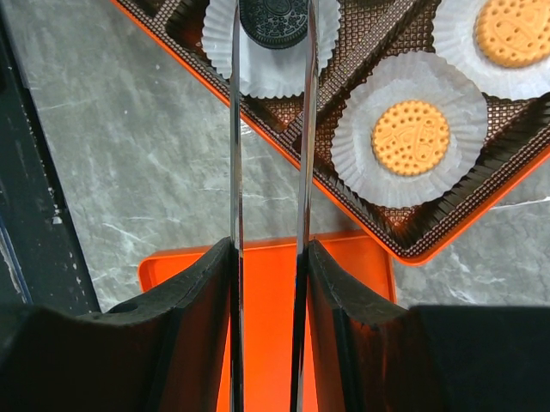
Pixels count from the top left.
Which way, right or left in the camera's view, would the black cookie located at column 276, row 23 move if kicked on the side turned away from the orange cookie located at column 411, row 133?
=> right
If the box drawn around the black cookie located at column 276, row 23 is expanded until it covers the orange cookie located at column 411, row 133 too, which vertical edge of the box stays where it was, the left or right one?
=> left
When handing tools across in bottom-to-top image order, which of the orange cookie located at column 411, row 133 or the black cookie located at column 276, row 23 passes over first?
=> the orange cookie
